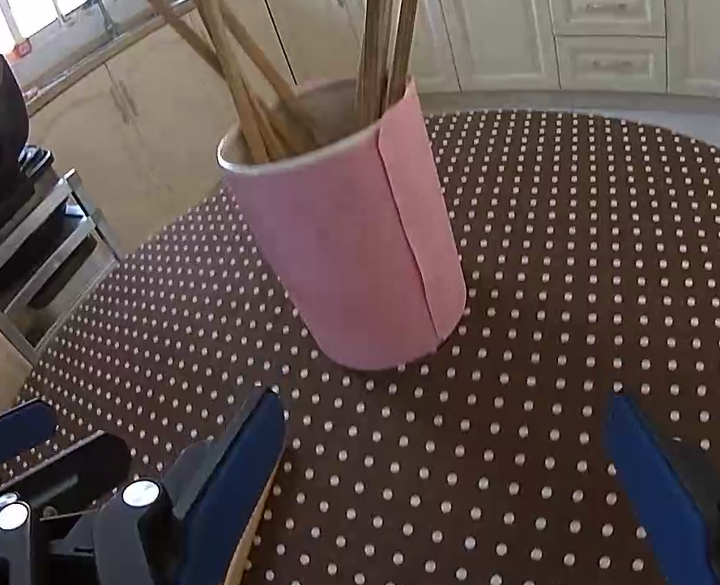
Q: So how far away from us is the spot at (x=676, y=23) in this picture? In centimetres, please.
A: 113.5
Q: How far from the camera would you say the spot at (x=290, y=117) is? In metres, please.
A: 0.193
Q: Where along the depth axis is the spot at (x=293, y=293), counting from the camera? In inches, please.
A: 7.8
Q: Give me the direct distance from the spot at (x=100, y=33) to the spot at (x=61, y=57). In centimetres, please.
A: 19.5
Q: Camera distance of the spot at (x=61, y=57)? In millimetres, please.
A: 1596
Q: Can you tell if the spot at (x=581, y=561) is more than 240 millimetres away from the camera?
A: No.
